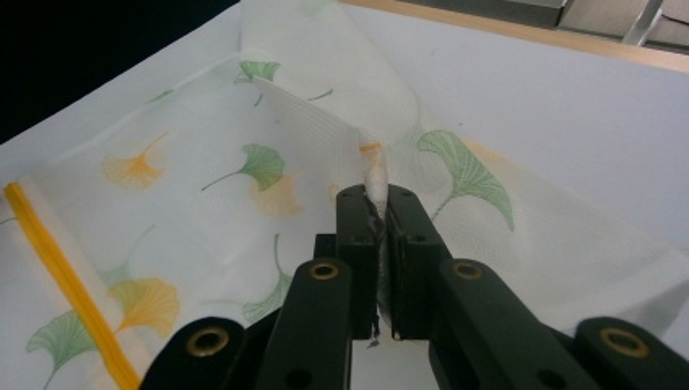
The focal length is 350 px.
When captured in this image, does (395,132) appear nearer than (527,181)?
No

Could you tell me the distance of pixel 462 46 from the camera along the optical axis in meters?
0.325

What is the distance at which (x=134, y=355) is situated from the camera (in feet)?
0.619

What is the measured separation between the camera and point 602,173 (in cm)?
21.9

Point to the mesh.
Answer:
(374, 174)

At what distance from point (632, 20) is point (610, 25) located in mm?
75

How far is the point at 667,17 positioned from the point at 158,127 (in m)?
1.998

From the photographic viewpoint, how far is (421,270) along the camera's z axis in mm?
80

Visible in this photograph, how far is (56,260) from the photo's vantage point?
0.235 meters

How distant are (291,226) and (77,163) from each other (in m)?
0.210

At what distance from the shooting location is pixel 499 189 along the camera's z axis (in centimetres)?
22.1

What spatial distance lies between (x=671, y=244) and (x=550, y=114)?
11.3 centimetres

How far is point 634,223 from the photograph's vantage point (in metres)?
0.195

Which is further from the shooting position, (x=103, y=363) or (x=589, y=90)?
(x=589, y=90)

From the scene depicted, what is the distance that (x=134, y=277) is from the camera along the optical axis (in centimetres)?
21.9

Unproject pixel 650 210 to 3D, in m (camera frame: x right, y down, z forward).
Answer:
(0.174, 0.009, 0.199)

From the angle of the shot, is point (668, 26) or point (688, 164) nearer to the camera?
point (688, 164)

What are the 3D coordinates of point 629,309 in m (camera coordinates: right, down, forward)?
(0.137, 0.055, 0.168)
